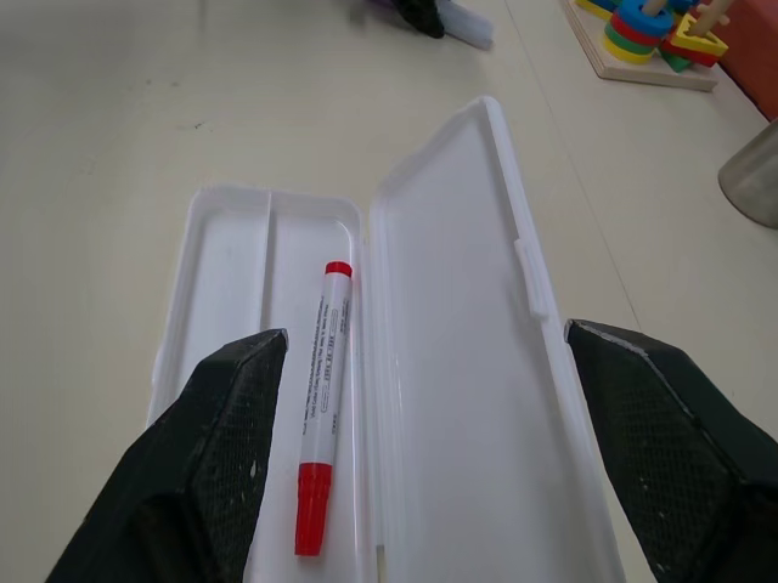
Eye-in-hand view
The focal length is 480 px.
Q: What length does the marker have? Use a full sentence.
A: The object referred to as the marker is roughly 13.0 centimeters long.
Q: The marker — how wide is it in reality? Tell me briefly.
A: The real width of the marker is roughly 1.3 centimeters.
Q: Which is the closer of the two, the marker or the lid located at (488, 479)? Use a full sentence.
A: Weighing the marker against the lid located at (488, 479) for camera distance, the nearer is the lid.
